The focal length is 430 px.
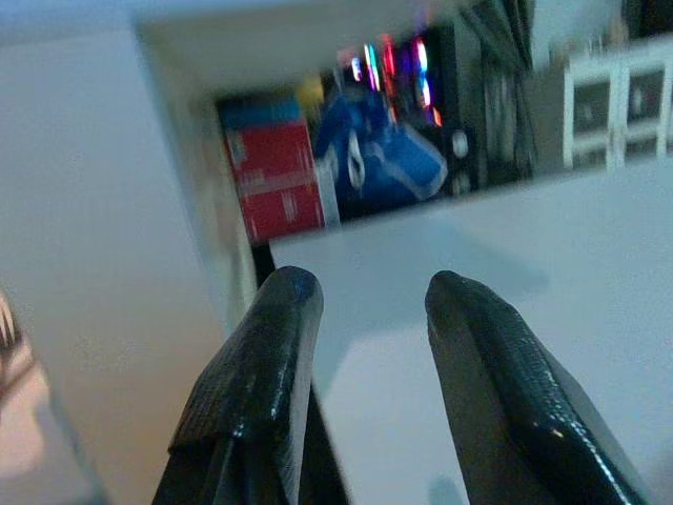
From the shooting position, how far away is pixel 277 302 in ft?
0.26

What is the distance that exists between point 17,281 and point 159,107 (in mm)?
100

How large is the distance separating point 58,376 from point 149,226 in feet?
0.30

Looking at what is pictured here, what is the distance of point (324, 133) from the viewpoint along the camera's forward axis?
0.86m

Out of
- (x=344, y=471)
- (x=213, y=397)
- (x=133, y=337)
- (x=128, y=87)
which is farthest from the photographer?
(x=344, y=471)

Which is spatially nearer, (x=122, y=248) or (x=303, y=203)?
(x=122, y=248)

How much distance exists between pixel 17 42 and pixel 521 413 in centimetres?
20.2

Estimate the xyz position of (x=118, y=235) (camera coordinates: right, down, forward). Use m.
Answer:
(-0.099, -0.008, 0.189)

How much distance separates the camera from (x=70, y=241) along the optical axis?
18.6 centimetres

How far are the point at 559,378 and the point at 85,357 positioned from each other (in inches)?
8.55

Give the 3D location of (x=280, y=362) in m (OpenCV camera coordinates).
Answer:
(-0.009, 0.017, 0.065)

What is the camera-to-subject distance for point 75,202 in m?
0.18

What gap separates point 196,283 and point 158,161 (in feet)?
0.20

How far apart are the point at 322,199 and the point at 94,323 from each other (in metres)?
0.63

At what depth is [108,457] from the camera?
0.23 m

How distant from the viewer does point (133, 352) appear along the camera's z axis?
0.696ft

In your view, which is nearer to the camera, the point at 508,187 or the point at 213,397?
the point at 213,397

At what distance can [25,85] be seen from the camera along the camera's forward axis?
0.532ft

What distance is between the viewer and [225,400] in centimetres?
6.1

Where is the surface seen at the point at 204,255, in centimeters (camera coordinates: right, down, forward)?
(-6.9, 0.1, 21.6)

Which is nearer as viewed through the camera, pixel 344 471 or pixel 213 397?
pixel 213 397

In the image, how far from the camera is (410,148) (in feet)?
2.98

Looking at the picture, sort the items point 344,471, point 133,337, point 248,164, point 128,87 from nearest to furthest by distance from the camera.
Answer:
point 128,87 < point 133,337 < point 344,471 < point 248,164
